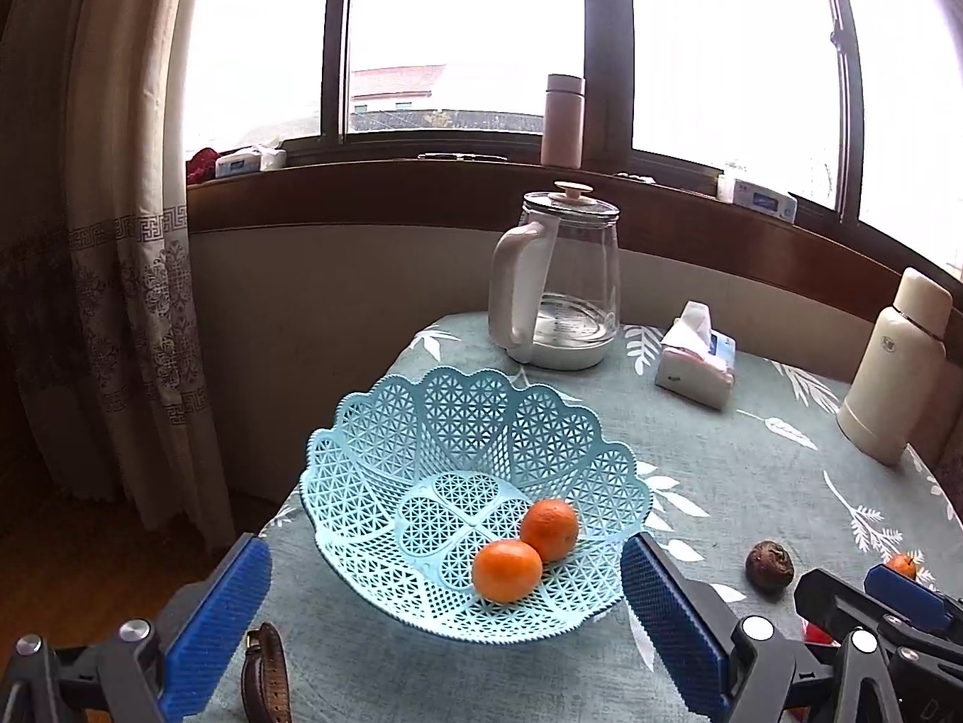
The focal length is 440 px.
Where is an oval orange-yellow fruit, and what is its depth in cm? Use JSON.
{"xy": [508, 567], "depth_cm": 22.9}
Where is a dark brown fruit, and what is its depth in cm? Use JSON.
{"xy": [767, 564], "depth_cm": 23.2}
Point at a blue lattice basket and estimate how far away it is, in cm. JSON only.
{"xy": [425, 471], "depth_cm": 32.2}
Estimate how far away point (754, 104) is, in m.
0.515
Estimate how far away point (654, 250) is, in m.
0.597
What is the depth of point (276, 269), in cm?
78.3
